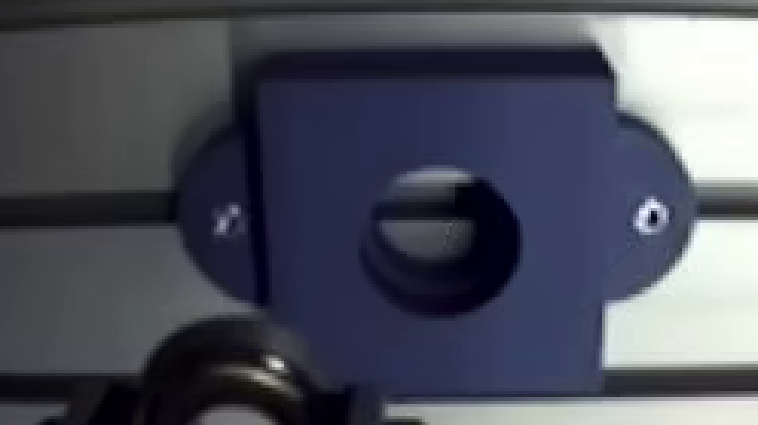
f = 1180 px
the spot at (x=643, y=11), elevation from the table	0 centimeters.
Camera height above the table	26 centimeters.
